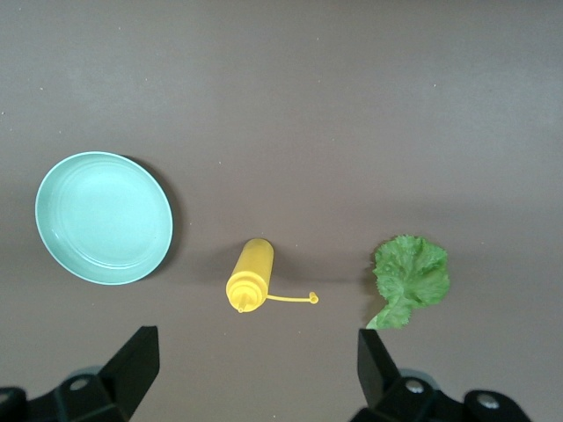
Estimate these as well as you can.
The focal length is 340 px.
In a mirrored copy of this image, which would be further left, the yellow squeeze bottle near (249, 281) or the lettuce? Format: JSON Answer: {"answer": "the lettuce"}
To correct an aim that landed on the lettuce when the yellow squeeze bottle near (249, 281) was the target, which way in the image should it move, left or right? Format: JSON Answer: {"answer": "left"}
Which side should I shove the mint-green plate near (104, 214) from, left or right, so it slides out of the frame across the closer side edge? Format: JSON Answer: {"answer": "right"}
